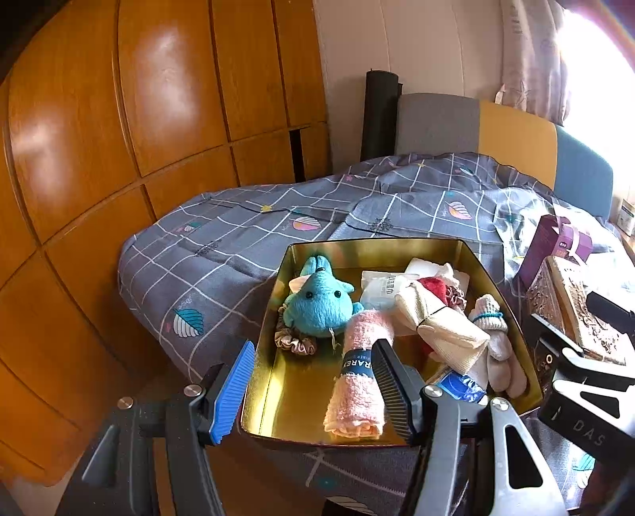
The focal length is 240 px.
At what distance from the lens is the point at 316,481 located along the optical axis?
0.182 meters

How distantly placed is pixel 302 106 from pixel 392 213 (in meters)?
0.992

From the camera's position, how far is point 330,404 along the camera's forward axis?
196mm

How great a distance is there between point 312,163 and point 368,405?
1332 millimetres

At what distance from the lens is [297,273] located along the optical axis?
1.248ft

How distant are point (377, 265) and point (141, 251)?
0.596m

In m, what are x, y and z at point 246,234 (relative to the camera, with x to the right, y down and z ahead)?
(-0.147, -0.096, 0.530)

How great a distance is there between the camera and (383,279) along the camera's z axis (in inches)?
12.34

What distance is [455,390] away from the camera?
17.7cm

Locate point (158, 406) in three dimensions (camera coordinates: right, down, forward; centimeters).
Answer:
(-5.5, 4.6, 6.5)

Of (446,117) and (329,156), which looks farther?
(329,156)

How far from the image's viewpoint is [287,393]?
240 mm

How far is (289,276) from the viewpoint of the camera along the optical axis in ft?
1.158

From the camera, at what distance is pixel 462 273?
12.67 inches

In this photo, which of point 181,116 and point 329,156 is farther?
point 329,156

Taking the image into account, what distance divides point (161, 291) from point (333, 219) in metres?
0.386

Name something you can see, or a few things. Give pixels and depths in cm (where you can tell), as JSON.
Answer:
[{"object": "blue plush toy", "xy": [318, 304], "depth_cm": 25.9}, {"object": "ornate patterned box", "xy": [576, 310]}, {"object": "rolled pink towel", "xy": [359, 381], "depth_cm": 19.0}, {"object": "purple carton", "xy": [556, 242]}, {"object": "cream cloth", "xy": [441, 326], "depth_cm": 20.5}, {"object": "gold tin box", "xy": [278, 288], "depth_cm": 30.8}]

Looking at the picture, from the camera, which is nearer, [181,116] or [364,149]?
[181,116]
